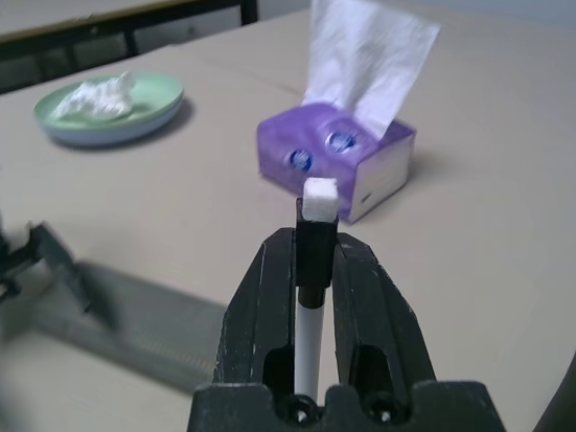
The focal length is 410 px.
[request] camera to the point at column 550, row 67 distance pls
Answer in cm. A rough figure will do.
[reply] About 68 centimetres.
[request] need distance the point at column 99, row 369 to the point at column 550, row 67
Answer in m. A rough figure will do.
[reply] It comes to 0.77 metres.
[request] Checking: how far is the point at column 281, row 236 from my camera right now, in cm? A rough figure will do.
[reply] Somewhere near 12 centimetres.
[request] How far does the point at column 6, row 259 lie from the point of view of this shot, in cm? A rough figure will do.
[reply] It's about 27 centimetres away.
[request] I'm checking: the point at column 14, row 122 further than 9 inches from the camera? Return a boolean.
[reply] true
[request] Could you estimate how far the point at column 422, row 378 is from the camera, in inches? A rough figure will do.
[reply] About 3 inches from the camera.
